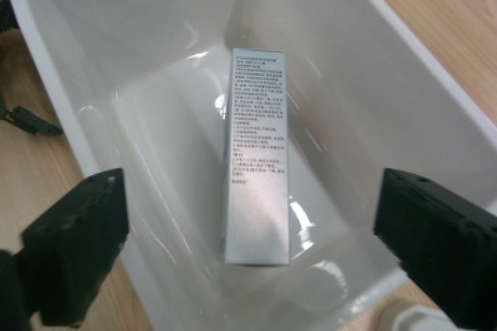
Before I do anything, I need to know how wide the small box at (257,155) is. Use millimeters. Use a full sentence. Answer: The span of the small box at (257,155) from edge to edge is 33mm.
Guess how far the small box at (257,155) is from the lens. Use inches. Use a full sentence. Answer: The camera is separated from the small box at (257,155) by 6.6in.
